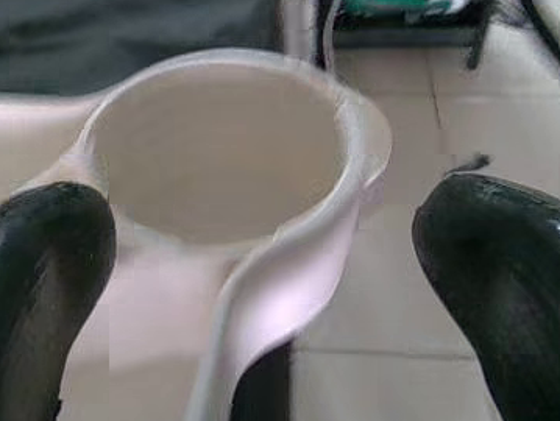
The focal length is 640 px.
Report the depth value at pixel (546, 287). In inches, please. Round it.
3in

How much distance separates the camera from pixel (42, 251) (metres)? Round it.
0.07m

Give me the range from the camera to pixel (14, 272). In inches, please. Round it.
3in

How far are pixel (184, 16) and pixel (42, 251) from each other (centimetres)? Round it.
17cm

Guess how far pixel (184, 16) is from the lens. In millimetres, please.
225mm

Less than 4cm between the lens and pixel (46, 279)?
No

